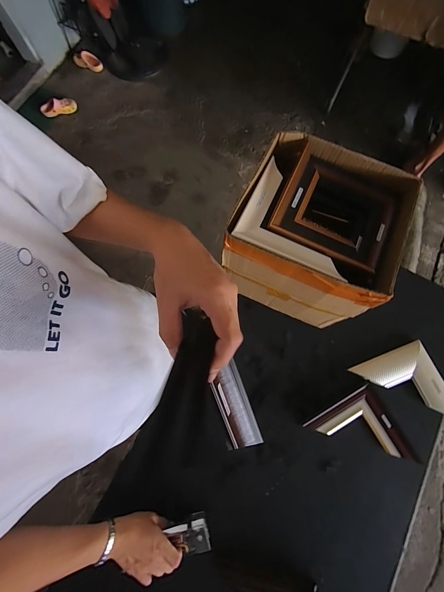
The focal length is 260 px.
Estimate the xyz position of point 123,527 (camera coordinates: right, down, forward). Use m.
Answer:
(-0.177, 0.412, 0.493)

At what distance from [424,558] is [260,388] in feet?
4.184

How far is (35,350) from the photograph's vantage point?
0.230 m

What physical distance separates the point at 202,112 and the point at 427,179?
1578 mm

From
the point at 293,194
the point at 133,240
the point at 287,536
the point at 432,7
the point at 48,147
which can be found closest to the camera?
the point at 48,147

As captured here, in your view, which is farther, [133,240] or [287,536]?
[287,536]

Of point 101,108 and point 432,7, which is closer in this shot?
point 432,7

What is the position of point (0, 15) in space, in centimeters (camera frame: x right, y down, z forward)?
(-144.6, -184.2, 165.6)

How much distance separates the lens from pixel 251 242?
0.424 meters

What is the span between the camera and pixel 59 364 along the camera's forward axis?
0.845 ft

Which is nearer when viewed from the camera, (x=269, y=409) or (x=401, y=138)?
(x=269, y=409)

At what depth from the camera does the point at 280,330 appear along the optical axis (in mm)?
671

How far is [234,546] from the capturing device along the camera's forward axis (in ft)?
1.817

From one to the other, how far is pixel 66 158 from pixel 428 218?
76.05 inches

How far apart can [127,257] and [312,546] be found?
71.1 cm

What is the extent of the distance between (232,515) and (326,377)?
35.3 centimetres

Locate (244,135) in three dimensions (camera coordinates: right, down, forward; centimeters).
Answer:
(14.9, -105.9, 167.4)

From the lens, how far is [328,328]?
26.52 inches

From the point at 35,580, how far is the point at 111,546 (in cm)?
11.2

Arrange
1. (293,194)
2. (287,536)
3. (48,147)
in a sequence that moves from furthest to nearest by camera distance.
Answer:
(287,536)
(293,194)
(48,147)

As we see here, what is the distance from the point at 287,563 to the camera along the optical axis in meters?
0.551

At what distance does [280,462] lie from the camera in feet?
1.975

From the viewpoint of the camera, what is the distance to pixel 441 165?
162.7cm
